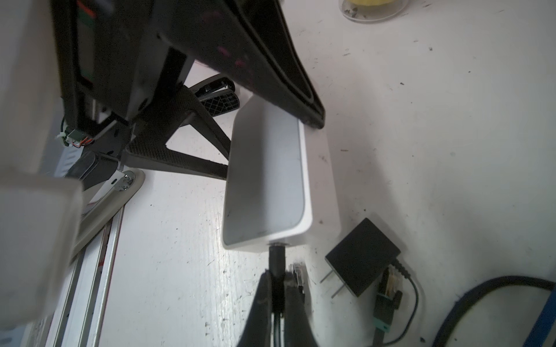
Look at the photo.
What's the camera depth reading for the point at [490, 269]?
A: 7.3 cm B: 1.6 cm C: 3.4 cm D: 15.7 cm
D
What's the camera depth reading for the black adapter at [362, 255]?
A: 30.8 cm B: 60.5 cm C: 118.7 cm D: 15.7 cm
D
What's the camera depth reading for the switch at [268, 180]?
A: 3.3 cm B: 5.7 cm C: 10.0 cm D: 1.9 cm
C
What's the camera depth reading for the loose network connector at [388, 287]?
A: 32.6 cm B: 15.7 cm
B
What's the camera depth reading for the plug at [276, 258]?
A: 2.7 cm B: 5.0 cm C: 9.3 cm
C
